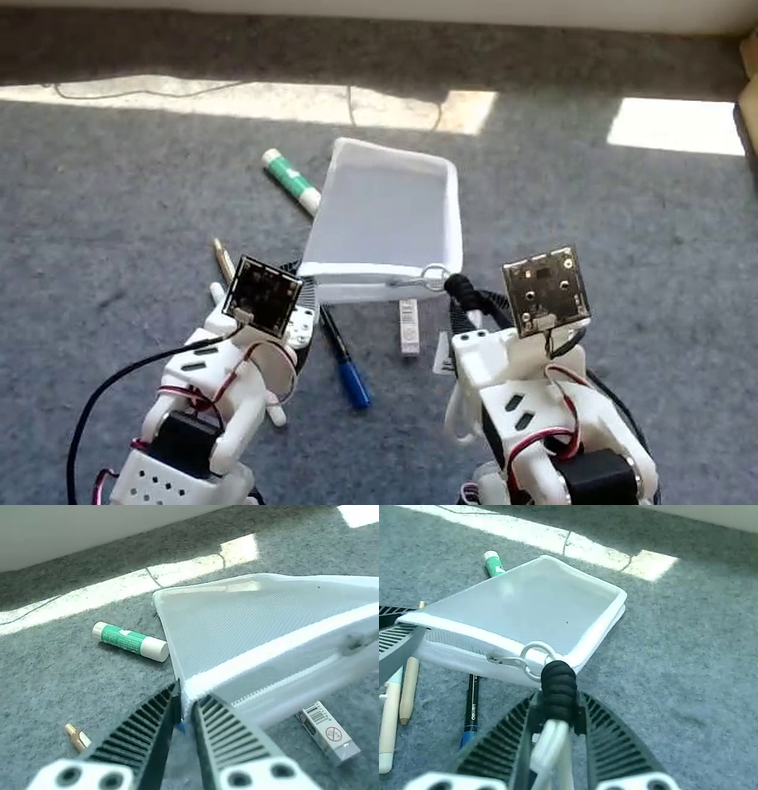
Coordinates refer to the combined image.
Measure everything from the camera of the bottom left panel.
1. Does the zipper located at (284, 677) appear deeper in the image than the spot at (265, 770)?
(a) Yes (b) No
a
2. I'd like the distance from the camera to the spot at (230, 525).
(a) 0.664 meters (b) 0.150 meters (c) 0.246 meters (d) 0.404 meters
d
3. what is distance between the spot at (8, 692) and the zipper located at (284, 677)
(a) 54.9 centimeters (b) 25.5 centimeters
b
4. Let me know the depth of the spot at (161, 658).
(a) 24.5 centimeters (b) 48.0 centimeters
a
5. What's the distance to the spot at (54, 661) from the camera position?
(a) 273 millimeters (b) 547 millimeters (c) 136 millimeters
a
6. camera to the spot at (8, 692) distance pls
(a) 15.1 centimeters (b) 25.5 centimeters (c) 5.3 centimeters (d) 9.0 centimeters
b
